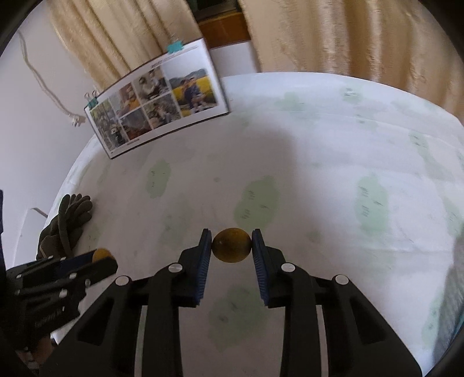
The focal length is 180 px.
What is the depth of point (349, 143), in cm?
18.0
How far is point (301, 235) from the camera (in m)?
0.148
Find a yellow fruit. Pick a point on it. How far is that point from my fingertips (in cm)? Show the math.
Where the fingertips would meet: at (231, 239), depth ~ 12.9 cm
Yellow fruit: at (231, 245), depth ~ 11.8 cm
Forward = object depth - fingertip depth = 11.8 - 12.9 = -1.1 cm
Right of the fingertips ~ 0.0 cm
Down from the fingertips ~ 0.1 cm
Distance = sqrt(forward**2 + right**2 + down**2) = sqrt((-1.1)**2 + 0.0**2 + 0.1**2) = 1.1 cm
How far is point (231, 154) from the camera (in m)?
0.228
